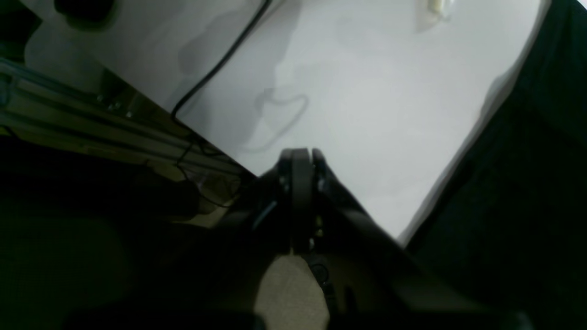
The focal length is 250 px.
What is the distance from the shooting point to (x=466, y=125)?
21.5cm

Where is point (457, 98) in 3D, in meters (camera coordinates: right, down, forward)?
(0.142, -0.062, 0.221)

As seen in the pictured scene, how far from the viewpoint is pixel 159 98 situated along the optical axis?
0.304 meters

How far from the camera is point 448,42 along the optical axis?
0.758 ft

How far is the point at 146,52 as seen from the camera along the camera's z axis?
321 mm

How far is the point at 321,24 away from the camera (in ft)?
0.886

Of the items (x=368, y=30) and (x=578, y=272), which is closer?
(x=578, y=272)

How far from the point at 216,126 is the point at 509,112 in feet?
0.915

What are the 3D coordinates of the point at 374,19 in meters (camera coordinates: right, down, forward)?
(0.078, -0.153, 0.255)

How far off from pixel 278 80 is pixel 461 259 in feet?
0.784

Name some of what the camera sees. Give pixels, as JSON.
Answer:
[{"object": "black cable", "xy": [219, 63]}]

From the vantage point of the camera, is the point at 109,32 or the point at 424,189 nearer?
the point at 424,189

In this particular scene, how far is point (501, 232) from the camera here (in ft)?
0.640

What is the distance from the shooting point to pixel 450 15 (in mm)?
235

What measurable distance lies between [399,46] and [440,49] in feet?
0.121

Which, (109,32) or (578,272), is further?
(109,32)

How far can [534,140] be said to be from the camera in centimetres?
19.9

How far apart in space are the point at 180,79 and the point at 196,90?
29mm
